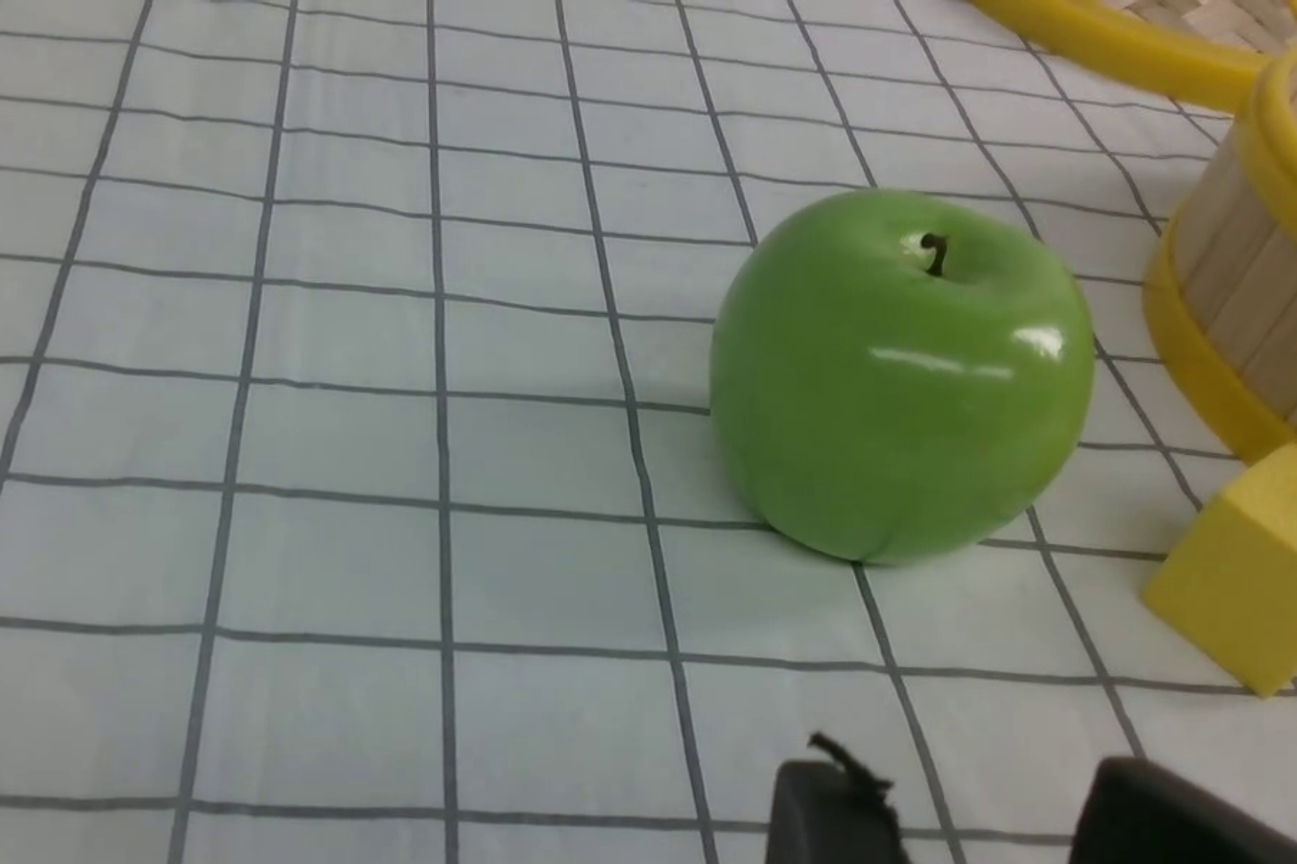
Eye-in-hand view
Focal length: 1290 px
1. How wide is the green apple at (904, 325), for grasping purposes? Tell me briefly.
The green apple at (904, 325): about 7.6 centimetres.
